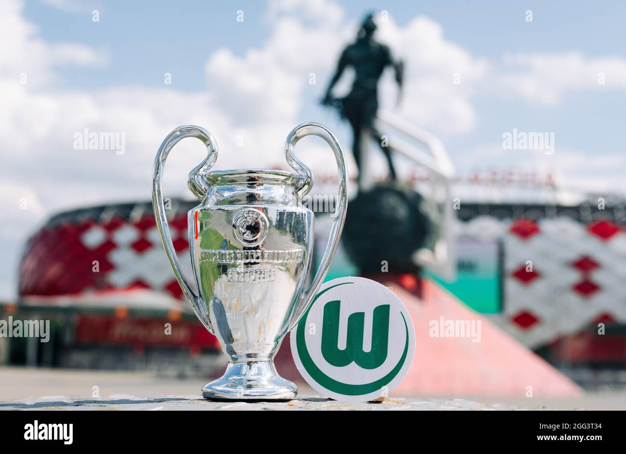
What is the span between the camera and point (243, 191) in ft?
8.44

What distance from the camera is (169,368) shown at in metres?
17.2

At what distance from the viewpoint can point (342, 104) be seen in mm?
11102

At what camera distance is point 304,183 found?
2697mm

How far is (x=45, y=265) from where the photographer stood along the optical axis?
24.9 meters

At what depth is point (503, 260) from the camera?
21391mm

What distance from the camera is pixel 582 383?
15820mm

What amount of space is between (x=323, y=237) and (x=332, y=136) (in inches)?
678

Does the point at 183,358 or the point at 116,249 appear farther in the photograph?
the point at 116,249

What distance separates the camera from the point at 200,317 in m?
2.74

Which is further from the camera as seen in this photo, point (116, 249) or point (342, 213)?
point (116, 249)

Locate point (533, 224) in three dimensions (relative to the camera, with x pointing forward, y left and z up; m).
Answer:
(22.16, -6.89, 0.09)

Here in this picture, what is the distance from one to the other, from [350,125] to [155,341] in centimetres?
1037

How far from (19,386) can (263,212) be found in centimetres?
910

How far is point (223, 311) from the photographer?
259cm

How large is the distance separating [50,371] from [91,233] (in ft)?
26.7

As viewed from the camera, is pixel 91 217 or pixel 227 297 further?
pixel 91 217

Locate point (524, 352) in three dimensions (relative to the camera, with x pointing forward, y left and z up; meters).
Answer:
(11.21, -3.34, -1.98)

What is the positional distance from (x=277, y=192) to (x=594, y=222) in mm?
21595

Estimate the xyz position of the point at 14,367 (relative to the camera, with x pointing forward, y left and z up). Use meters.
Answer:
(18.31, 7.72, -3.62)
